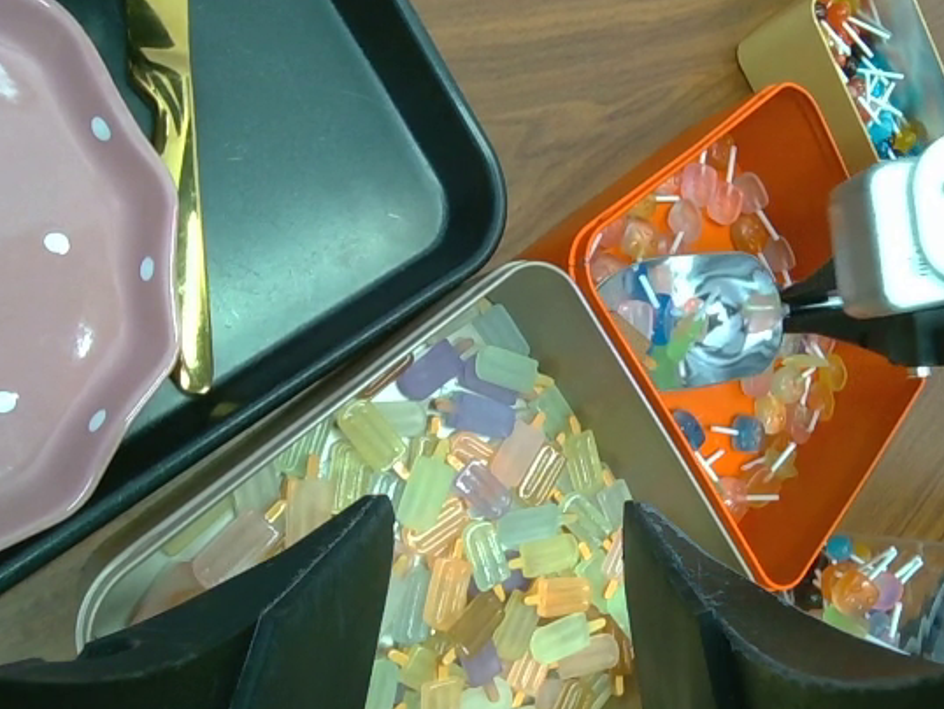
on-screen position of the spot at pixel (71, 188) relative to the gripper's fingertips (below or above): above
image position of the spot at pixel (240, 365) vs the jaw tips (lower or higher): higher
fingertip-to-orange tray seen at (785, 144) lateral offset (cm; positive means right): 13.7
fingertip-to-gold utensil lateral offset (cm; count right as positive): -11.9
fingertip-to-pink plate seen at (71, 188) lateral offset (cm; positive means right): -13.2
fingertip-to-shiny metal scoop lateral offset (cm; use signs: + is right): 8.9
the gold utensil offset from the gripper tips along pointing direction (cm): 15.5
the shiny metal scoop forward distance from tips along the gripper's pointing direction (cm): 16.3
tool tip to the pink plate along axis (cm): 10.1
